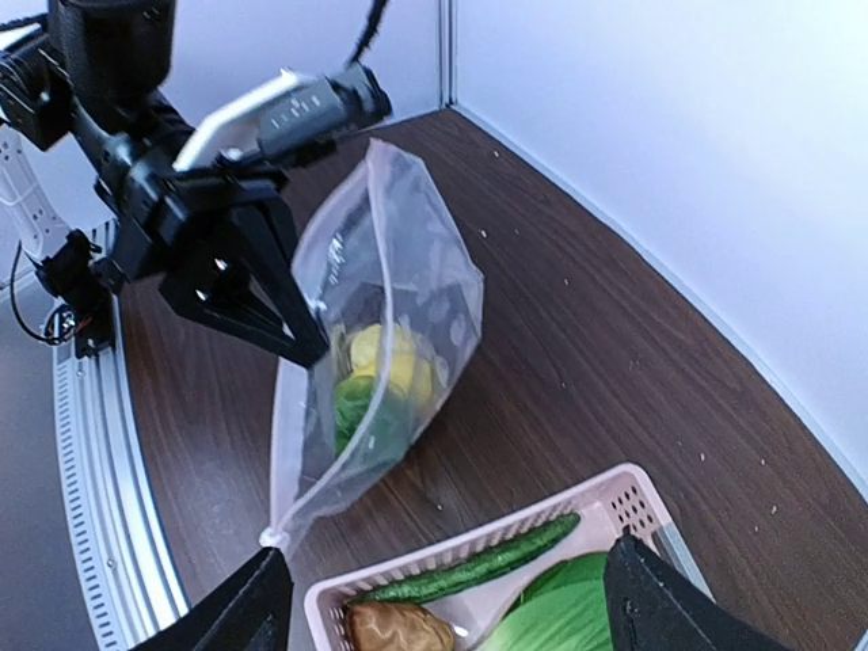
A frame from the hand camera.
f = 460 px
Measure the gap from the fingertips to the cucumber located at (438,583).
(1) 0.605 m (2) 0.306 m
2
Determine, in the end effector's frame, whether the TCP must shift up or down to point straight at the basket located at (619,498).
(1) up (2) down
2
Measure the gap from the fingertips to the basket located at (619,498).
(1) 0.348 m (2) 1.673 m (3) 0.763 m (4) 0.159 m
1
